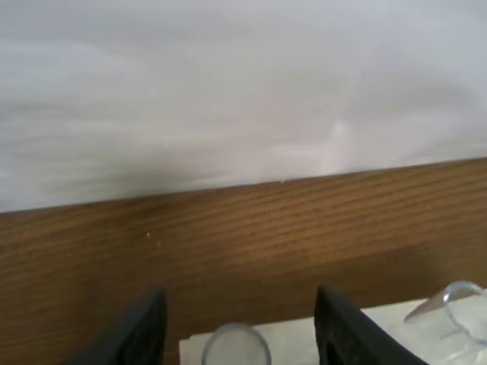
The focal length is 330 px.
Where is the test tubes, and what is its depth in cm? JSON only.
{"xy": [236, 348], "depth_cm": 19.8}
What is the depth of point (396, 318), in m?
0.22
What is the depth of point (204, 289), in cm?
22.4
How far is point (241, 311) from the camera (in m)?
0.21
